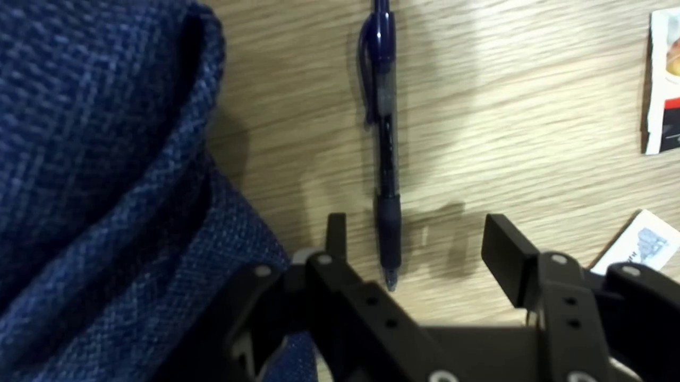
Checking: how far is the spot at pixel (42,216) from my camera right now, in millimetres? Approximately 94 millimeters
Give me the depth of the spot at pixel (193,231). Answer in millimetres. Approximately 137 millimeters
How far back from the lens is the spot at pixel (69,44), in millimetres? Approximately 87 millimeters
Okay, the spot at pixel (379,42) versus the spot at pixel (124,148): which one's closer to the camera? The spot at pixel (124,148)
